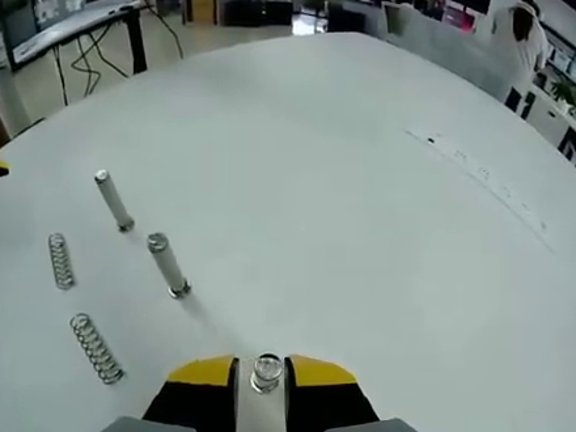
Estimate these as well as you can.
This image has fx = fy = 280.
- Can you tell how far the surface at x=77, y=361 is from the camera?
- 127 mm, roughly.
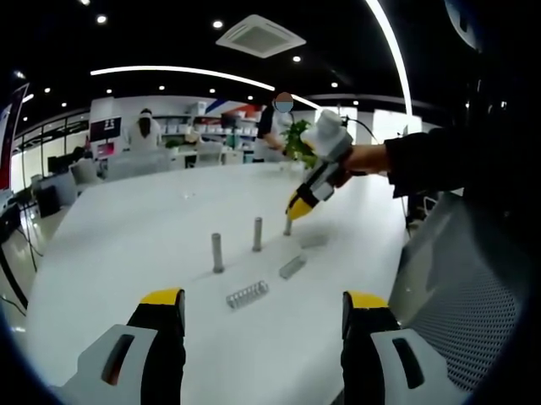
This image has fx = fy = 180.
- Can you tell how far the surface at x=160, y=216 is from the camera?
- 389 mm, roughly.
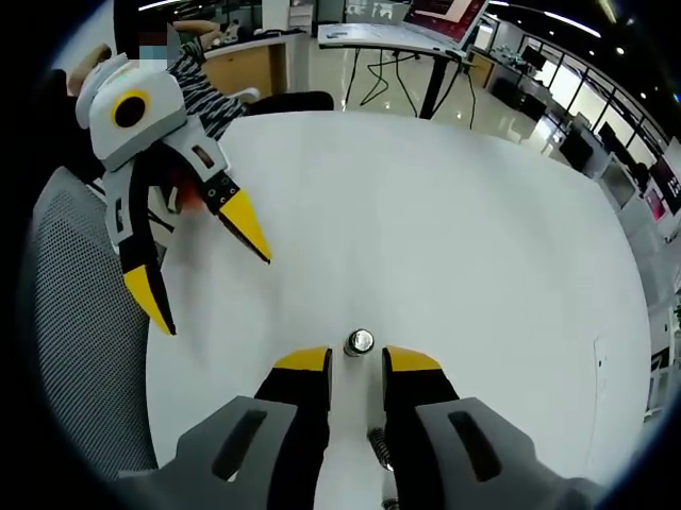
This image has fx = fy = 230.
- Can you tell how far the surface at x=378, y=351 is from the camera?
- 167 mm, roughly.
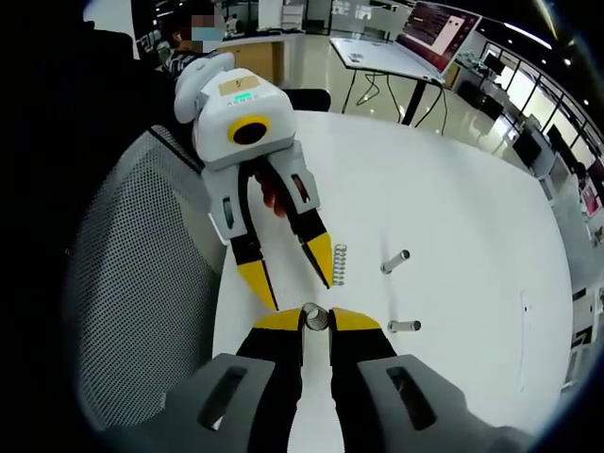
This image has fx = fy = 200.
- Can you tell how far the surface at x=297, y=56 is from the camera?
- 1628 mm, roughly.
